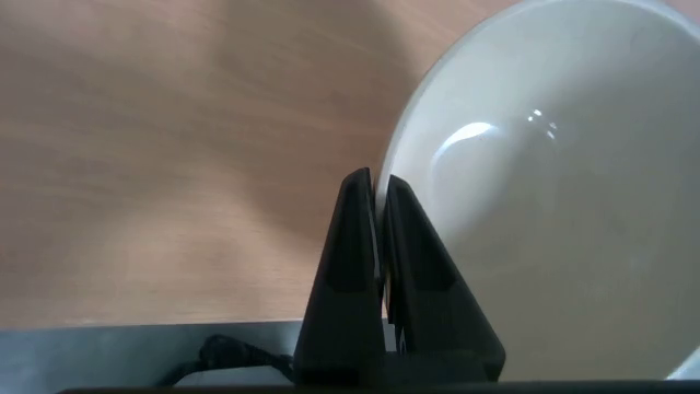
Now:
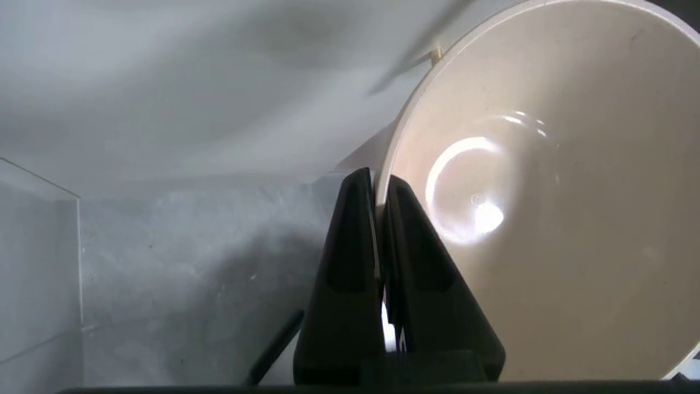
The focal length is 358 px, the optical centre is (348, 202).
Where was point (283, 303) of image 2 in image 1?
[170, 354]
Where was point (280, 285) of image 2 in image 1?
[171, 336]
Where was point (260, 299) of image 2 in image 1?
[148, 348]
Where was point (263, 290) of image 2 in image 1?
[152, 340]
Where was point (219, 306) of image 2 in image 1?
[103, 351]
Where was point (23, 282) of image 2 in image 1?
out of view
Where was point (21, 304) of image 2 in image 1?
out of view
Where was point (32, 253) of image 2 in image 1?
out of view
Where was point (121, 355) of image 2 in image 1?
out of view
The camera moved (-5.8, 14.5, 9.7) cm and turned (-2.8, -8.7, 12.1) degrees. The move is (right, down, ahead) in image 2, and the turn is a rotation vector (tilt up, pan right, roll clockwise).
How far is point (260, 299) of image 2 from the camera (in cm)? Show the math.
In image 1: (148, 348)
Lens distortion: small
Corrected for the turn = (148, 348) rotated by (2.8, 8.7, -12.1) degrees = (246, 350)
Disparity in y = 350 - 299 = 51 px
Pixels from centre = 350 - 202 = 148 px
Depth = (focal length * move down - pixels from centre * move ahead) / disparity = (358 * 14.5 - 148 * 9.7) / 51 = (5191 - 1435.6) / 51 = 3755.4 / 51 = 73.6 cm
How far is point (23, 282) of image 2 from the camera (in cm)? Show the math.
In image 1: out of view, so can't triangulate
Depth: about 44.0 cm
